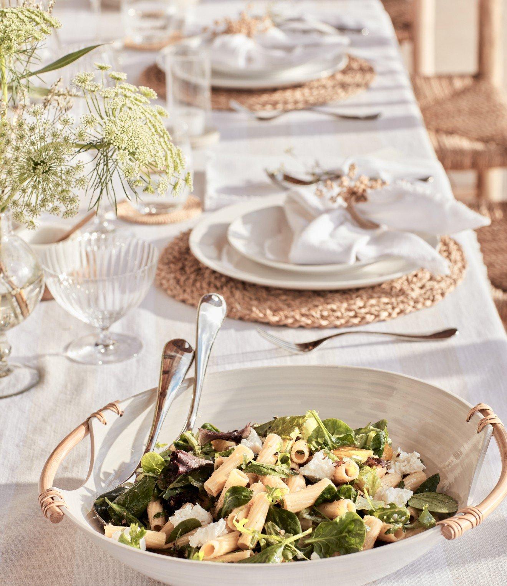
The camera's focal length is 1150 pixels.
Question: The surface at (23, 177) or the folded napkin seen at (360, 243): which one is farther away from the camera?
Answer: That would be the folded napkin seen at (360, 243).

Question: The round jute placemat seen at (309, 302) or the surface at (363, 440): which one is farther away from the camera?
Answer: Probably the round jute placemat seen at (309, 302).

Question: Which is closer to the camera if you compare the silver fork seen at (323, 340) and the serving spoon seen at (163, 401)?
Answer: The nearer one is the serving spoon.

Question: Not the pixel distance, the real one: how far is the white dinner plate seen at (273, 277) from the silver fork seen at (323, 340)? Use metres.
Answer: The distance is about 0.13 m.

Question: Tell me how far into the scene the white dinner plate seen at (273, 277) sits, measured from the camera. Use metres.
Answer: It's about 1.31 m away.

